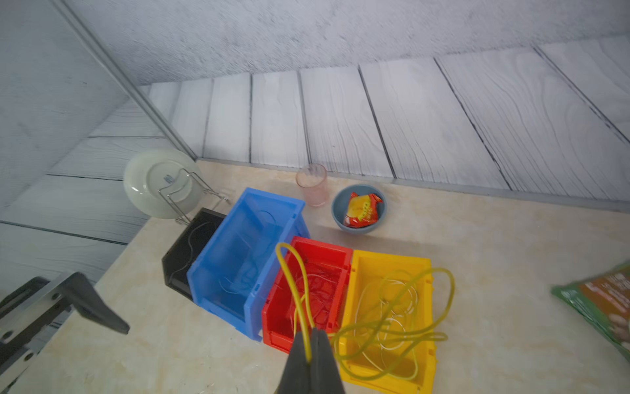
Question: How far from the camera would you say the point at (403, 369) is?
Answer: 13.3 inches

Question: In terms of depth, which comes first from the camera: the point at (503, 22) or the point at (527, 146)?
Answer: The point at (503, 22)

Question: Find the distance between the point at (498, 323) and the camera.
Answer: 13.4 inches

